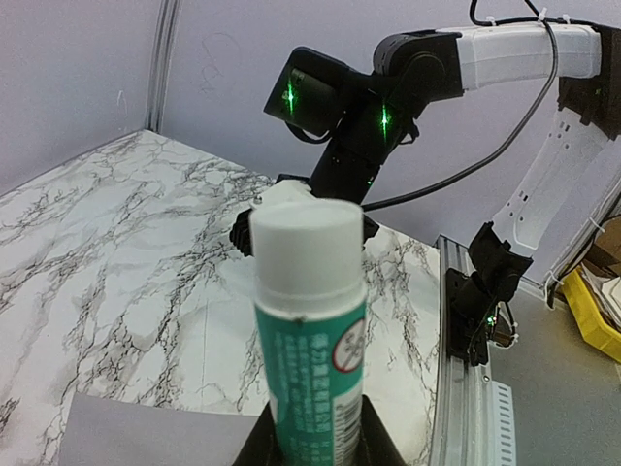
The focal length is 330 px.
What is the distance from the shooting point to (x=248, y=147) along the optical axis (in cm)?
69.1

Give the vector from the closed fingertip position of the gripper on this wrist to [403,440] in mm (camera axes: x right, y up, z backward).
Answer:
(88, -154, -195)

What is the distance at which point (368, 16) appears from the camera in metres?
0.487

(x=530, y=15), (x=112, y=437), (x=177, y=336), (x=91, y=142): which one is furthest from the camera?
(x=91, y=142)

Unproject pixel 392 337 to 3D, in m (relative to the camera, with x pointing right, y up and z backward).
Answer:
(0.097, -0.125, -0.400)

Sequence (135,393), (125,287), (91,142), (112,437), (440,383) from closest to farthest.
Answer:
(112,437)
(135,393)
(125,287)
(440,383)
(91,142)

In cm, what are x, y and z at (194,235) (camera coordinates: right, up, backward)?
(-17.3, 0.6, -44.3)

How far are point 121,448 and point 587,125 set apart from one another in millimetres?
570

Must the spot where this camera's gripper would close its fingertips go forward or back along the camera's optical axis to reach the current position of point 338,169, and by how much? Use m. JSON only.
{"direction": "forward", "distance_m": 0.206}

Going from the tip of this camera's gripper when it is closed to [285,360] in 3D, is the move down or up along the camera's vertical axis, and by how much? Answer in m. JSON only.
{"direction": "up", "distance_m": 0.034}

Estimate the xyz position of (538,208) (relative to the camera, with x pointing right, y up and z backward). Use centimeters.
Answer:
(27.8, 3.9, -34.7)

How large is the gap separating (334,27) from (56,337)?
0.630m

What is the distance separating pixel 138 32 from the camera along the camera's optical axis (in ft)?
1.738

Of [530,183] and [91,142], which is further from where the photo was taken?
[91,142]

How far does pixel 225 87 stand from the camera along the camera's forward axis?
0.636 meters

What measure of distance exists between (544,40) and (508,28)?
4.2 cm

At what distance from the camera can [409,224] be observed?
0.677 metres

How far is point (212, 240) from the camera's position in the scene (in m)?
0.446

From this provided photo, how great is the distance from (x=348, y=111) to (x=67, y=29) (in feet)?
1.731

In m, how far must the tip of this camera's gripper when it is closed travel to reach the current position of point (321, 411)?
0.046

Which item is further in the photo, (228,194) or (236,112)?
(236,112)

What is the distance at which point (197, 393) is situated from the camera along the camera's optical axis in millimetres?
273

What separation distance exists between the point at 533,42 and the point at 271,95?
10.05 inches

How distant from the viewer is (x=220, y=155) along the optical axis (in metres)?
0.723

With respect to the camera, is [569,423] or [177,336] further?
[569,423]

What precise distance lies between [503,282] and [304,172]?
45.1cm

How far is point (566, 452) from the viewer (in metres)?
0.299
